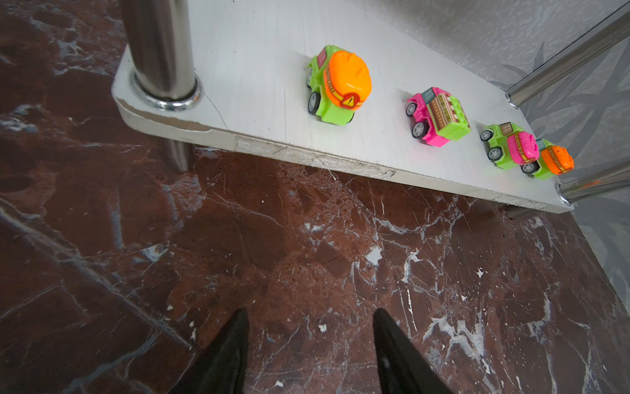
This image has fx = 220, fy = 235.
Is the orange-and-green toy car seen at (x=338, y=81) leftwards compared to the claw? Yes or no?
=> No.
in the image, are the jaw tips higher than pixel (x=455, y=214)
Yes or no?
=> No.
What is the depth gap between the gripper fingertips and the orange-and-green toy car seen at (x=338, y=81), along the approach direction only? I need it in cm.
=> 7
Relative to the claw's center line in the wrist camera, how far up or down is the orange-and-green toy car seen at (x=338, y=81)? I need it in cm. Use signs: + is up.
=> 9
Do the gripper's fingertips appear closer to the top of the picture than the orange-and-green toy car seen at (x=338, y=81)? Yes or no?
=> No.
